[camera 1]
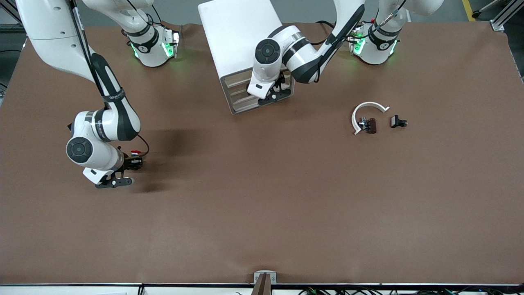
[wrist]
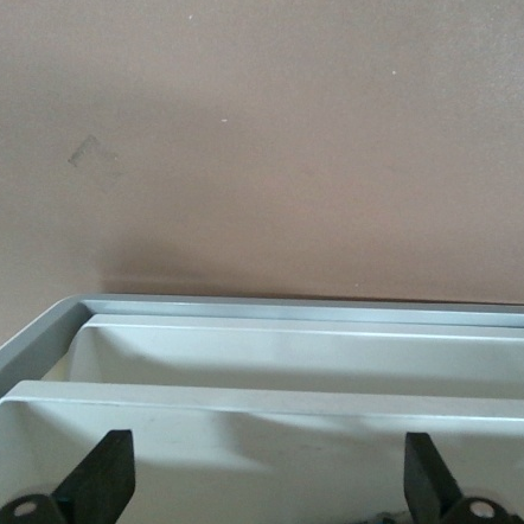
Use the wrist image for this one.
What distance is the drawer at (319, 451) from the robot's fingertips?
0.9 inches.
